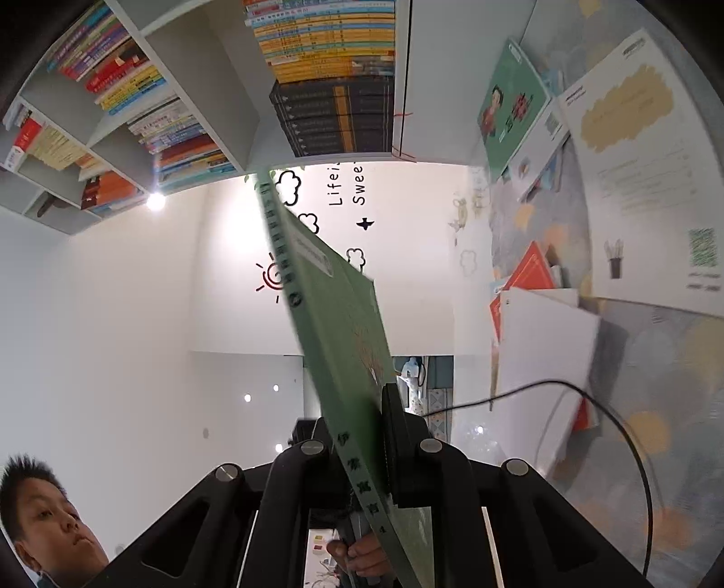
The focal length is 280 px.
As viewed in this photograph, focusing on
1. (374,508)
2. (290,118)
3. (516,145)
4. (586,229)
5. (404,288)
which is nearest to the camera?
(374,508)

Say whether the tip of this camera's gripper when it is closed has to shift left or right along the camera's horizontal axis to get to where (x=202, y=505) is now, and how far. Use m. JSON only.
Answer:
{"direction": "left", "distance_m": 0.043}

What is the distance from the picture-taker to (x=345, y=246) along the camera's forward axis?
1666 mm

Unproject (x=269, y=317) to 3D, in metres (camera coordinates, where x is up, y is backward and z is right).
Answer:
(0.000, -1.643, -0.568)

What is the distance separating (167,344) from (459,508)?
77.90 inches

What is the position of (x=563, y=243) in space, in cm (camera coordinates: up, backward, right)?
(8.2, -24.1, 22.0)

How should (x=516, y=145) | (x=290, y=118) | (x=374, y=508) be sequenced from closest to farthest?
(x=374, y=508)
(x=516, y=145)
(x=290, y=118)

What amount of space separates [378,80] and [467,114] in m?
0.179

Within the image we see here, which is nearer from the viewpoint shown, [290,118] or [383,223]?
[290,118]

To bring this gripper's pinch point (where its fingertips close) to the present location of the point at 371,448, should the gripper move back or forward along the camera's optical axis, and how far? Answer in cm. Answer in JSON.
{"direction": "back", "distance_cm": 4.7}

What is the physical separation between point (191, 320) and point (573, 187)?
6.682ft

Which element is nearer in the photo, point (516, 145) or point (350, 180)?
point (516, 145)

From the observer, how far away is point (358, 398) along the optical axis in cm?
9.2

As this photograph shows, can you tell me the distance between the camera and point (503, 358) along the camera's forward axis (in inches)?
15.56

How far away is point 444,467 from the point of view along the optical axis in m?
0.067

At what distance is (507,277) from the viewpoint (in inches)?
15.58

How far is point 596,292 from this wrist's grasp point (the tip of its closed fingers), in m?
0.232

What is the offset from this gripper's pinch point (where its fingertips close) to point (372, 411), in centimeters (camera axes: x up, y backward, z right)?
(0.1, 2.9, 0.3)

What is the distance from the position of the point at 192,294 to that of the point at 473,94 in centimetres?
194.5

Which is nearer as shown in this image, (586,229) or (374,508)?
(374,508)

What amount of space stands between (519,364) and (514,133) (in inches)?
13.14

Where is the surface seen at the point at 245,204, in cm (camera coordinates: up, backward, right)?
(80.6, -173.9, -82.9)

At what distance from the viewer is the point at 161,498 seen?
1180 millimetres

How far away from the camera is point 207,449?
176.3cm

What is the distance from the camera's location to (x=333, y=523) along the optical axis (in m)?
0.246

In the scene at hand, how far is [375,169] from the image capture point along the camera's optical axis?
1.725 m

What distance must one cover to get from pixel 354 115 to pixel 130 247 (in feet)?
5.197
